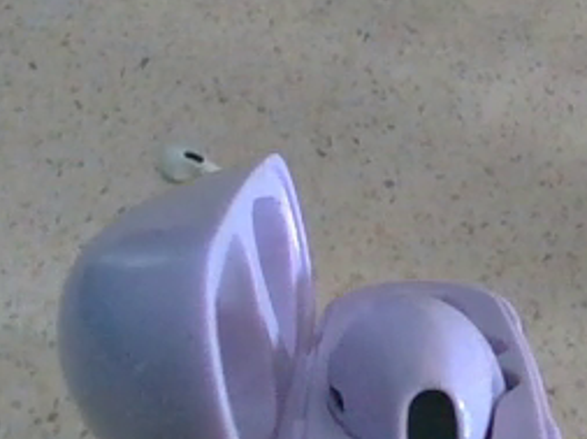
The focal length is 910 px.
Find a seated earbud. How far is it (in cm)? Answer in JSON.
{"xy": [414, 377], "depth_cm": 6.3}
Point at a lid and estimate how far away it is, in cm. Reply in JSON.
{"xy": [189, 300], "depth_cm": 5.9}
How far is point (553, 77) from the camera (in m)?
0.422
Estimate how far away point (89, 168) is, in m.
0.347
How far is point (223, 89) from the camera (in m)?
0.391
